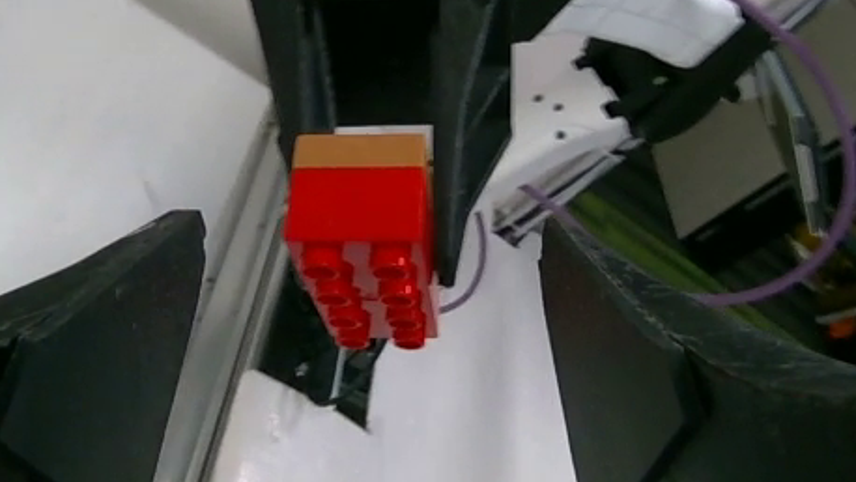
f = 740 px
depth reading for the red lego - 17 cm
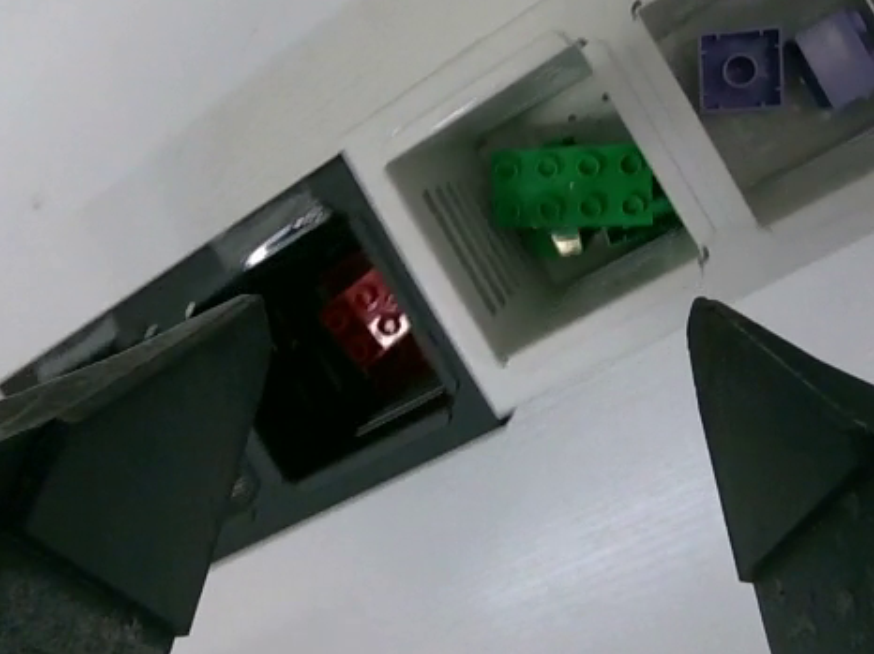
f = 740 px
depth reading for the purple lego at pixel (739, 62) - 30 cm
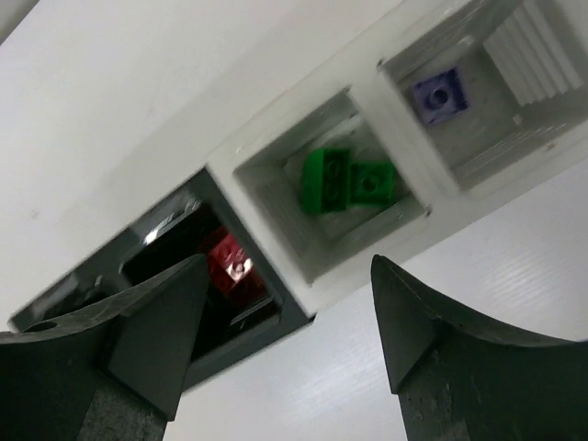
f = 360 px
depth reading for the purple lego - 25 cm
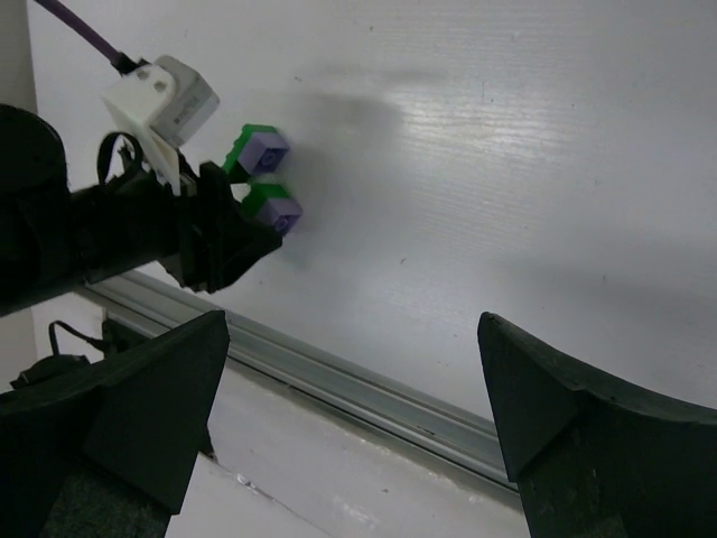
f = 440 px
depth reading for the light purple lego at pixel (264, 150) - 38 cm
